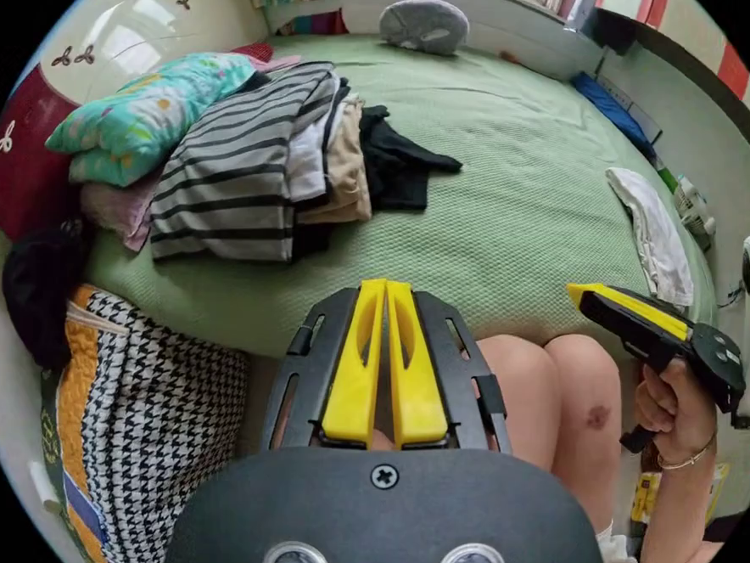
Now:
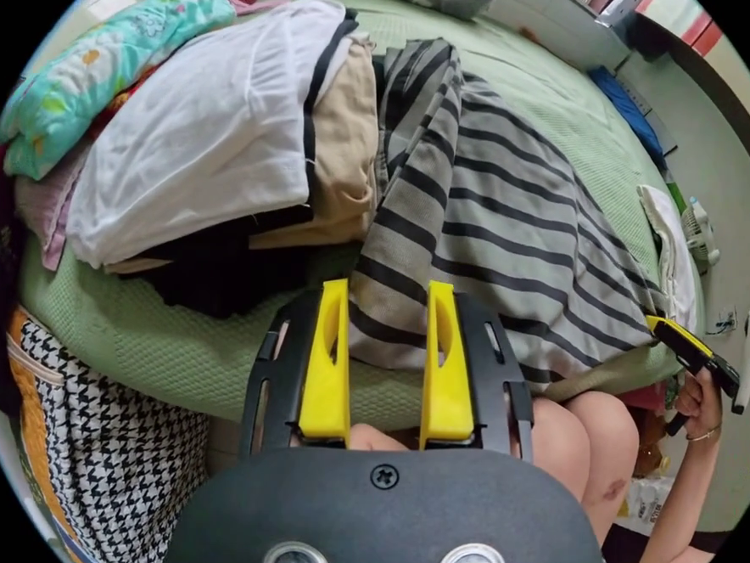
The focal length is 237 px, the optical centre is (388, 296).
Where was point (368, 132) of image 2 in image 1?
[356, 158]
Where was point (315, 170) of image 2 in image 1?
[328, 179]
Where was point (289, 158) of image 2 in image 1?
[316, 174]
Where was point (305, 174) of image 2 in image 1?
[324, 181]
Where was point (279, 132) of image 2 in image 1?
[310, 162]
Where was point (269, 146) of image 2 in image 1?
[306, 168]
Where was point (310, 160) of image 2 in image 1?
[326, 174]
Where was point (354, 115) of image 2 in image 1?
[348, 152]
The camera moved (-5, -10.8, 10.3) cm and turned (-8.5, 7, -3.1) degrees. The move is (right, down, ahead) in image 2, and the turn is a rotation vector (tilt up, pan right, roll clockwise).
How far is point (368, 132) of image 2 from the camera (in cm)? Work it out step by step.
Same point in image 1: (356, 158)
Lens distortion: too large to triangulate
Estimated depth ≈ 14.4 cm
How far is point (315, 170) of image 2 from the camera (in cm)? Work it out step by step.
Same point in image 1: (328, 179)
Lens distortion: too large to triangulate
Estimated depth ≈ 13.1 cm
